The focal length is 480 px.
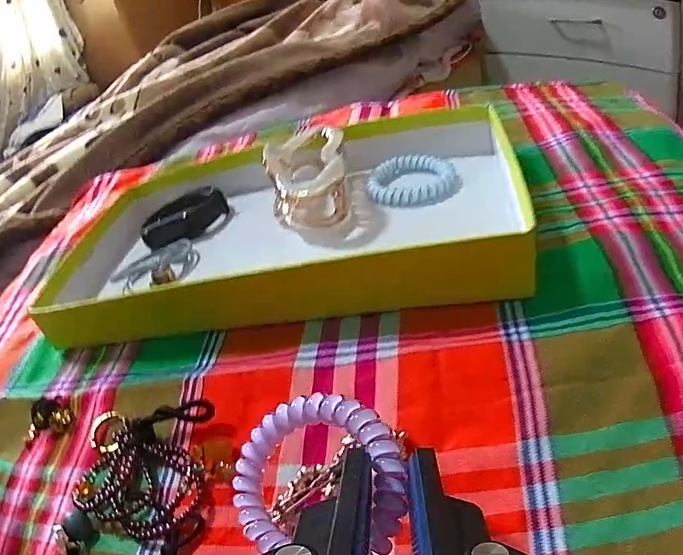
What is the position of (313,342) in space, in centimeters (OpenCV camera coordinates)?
(-1.2, 2.8, 20.4)

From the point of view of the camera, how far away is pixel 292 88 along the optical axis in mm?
666

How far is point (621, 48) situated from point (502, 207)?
2.270 feet

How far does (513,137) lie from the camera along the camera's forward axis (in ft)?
1.020

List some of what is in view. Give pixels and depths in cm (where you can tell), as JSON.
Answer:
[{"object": "plaid cloth", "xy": [659, 367], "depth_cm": 14.3}, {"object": "lavender spiral hair tie", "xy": [311, 468]}, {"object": "yellow-green tray", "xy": [296, 298], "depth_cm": 20.3}]

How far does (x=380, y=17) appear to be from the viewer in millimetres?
817

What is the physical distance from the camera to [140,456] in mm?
175

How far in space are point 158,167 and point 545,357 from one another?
41.9cm

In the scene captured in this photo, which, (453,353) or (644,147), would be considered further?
(644,147)

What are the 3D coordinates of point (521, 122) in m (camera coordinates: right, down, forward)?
(0.130, -0.119, 0.324)

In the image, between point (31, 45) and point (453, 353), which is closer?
point (453, 353)

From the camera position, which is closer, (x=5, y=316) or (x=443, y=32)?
(x=5, y=316)

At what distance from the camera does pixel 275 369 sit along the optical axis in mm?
195

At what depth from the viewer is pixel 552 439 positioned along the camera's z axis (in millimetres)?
137

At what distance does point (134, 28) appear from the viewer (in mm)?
1726

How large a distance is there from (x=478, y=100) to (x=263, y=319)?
277 millimetres

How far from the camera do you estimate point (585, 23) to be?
2.234 ft

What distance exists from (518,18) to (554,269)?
78.6 cm
